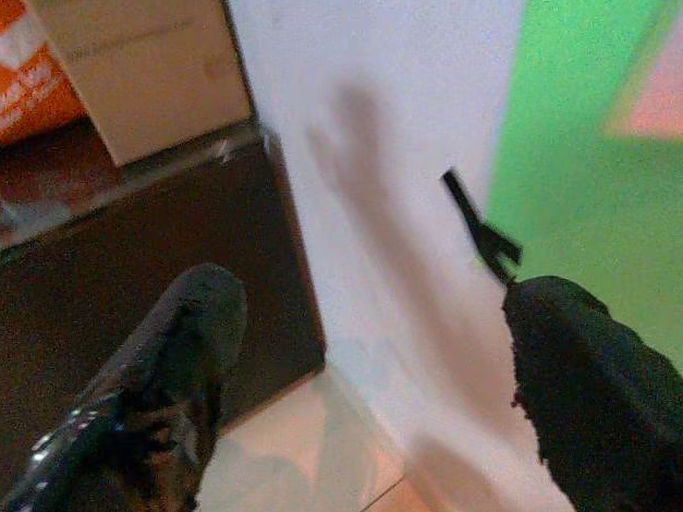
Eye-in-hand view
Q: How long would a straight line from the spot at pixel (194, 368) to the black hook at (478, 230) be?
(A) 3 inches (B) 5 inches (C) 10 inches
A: (C) 10 inches
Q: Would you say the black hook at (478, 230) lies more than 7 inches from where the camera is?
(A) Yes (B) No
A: (A) Yes
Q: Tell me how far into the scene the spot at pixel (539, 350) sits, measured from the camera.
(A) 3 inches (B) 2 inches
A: (A) 3 inches
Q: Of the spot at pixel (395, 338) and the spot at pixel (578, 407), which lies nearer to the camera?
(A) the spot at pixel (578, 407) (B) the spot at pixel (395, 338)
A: (A) the spot at pixel (578, 407)
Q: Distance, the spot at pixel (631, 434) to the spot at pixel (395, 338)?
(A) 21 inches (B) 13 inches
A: (A) 21 inches
